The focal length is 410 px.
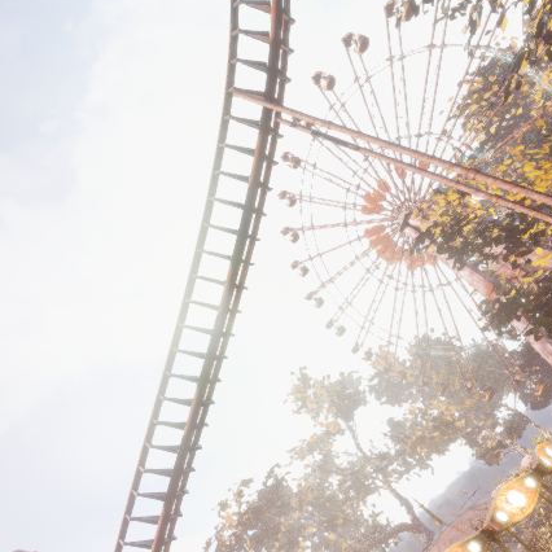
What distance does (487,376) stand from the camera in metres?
76.8

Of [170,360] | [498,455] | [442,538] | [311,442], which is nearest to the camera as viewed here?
[442,538]

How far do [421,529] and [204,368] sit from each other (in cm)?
5613

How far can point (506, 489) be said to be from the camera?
974 centimetres

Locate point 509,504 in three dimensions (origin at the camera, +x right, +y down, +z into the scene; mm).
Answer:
(5193, 5190, 9486)

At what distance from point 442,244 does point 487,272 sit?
1278 inches

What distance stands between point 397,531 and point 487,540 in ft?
177

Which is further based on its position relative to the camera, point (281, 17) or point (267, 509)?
point (267, 509)

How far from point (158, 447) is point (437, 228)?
85.7ft

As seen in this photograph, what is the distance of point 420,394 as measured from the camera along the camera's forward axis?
80.9m

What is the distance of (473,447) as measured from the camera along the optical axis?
76939mm

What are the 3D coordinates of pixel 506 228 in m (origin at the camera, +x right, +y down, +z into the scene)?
(12.64, -2.42, 25.51)

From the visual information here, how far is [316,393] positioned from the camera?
72.6 meters

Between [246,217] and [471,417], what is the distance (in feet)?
243

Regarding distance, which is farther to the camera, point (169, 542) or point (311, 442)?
point (311, 442)

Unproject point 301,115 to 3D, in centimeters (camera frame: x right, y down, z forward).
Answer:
(59, -435, 1228)

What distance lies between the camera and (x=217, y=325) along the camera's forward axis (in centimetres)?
1420

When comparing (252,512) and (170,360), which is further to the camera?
(252,512)

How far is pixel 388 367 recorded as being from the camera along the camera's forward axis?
5883 centimetres

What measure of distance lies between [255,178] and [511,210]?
2337cm

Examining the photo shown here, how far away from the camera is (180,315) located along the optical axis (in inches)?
560

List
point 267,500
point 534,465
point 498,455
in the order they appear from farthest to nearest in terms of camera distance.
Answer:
point 498,455 → point 267,500 → point 534,465

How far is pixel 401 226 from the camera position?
49632mm
